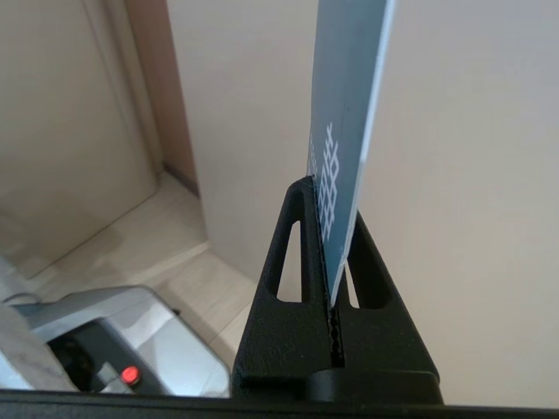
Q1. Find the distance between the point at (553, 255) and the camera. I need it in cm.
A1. Around 38.8 centimetres.

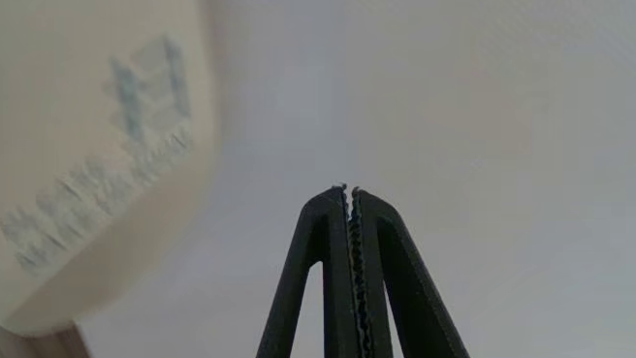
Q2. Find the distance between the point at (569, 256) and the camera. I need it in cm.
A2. Around 23.6 centimetres.

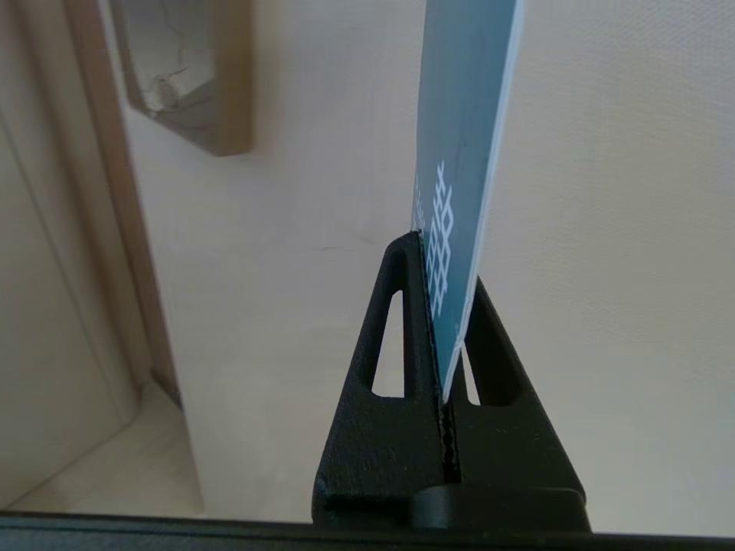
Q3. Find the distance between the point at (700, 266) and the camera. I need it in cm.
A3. Around 13.9 centimetres.

